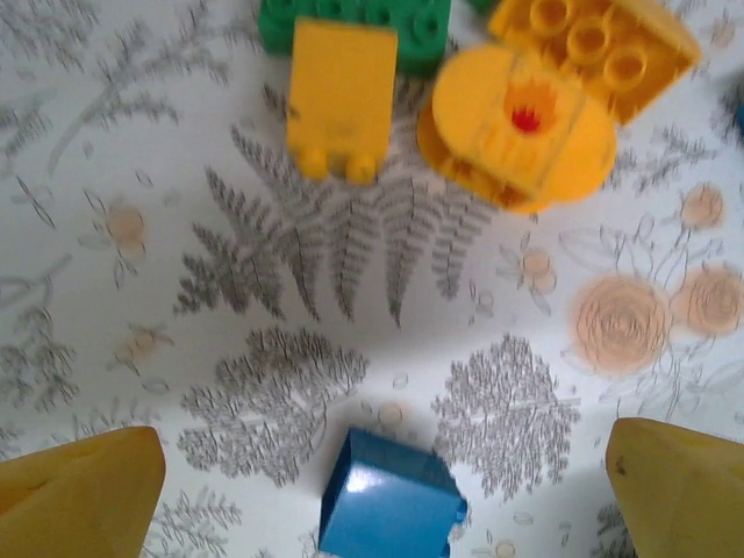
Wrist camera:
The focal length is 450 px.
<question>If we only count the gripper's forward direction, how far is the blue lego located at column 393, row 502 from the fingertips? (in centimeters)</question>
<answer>2.9</answer>
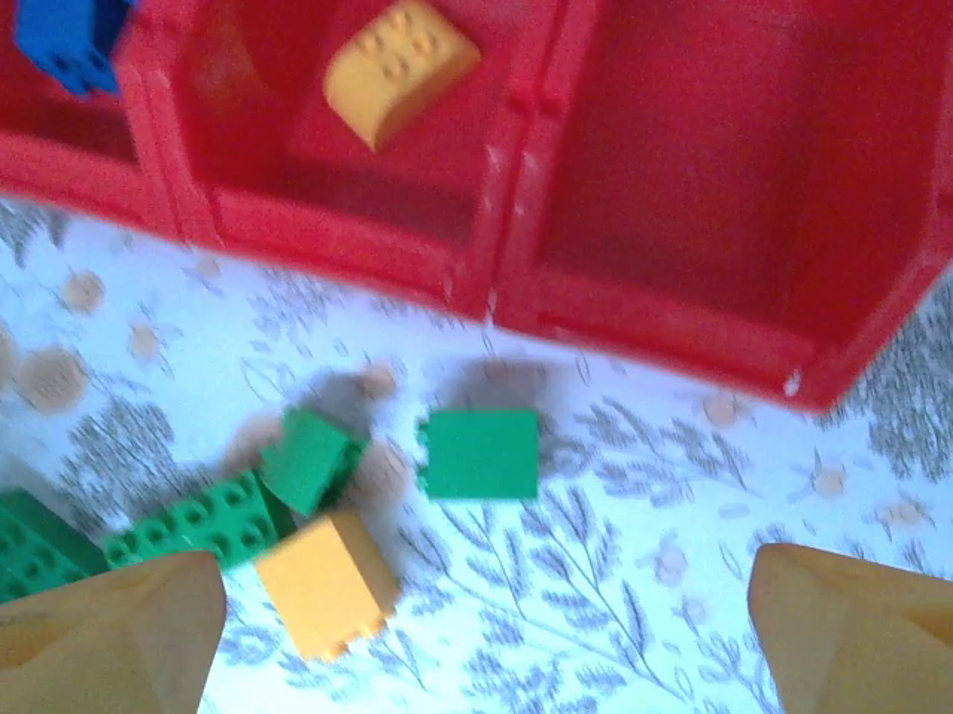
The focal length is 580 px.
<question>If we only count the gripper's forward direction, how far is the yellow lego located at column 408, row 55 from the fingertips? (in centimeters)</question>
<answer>19.6</answer>
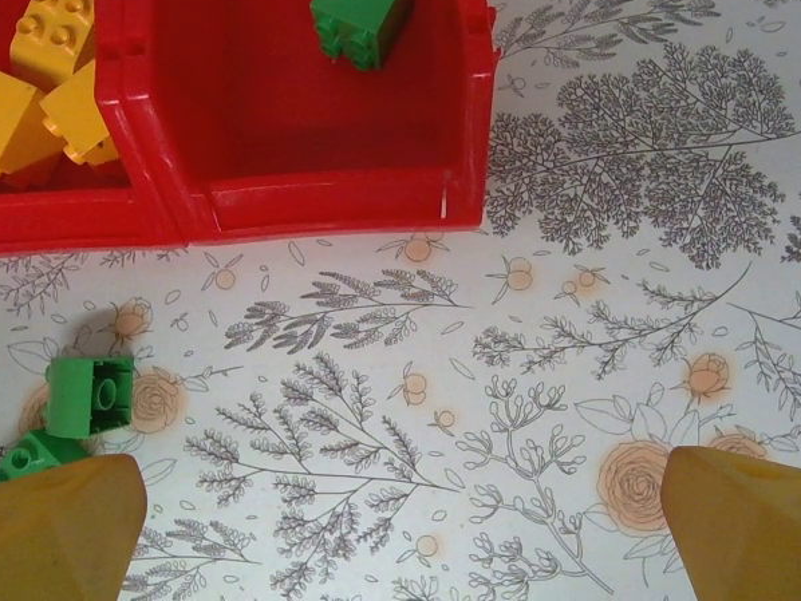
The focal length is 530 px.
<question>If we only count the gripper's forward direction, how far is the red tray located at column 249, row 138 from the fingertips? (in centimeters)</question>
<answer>18.1</answer>
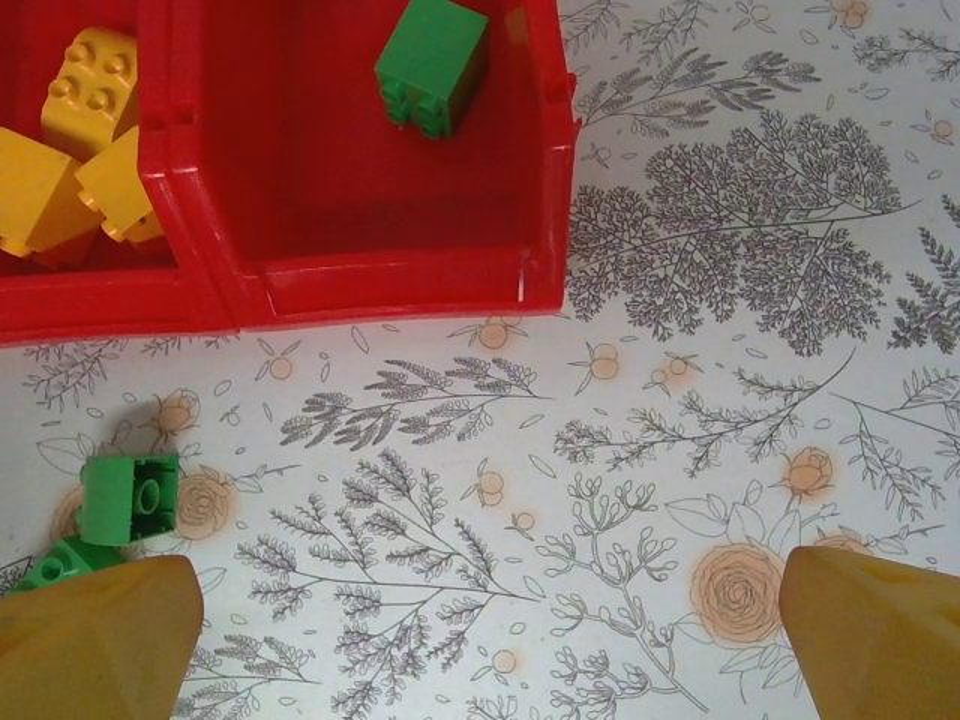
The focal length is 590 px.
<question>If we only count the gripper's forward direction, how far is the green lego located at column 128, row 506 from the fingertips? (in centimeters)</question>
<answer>9.8</answer>
